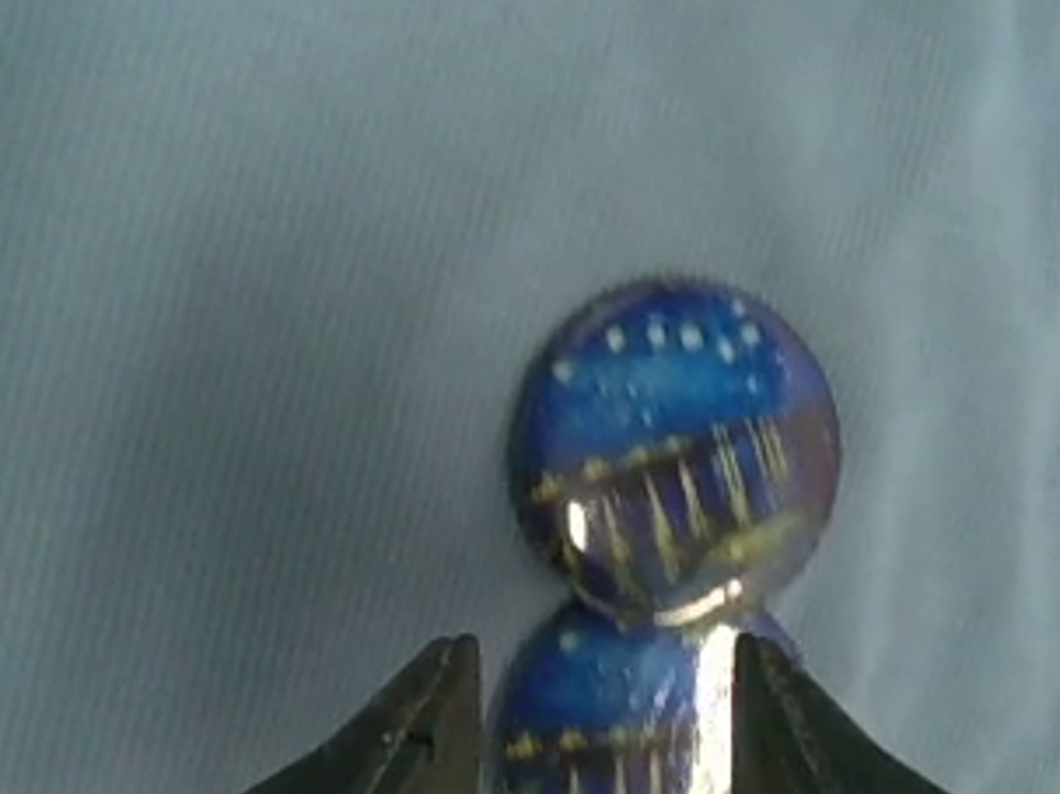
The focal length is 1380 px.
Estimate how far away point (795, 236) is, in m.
0.180
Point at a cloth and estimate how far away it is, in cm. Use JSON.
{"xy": [89, 85], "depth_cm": 14.1}
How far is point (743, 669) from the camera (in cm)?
13.2
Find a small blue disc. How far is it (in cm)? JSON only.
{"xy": [676, 417], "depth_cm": 17.0}
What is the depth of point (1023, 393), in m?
0.201
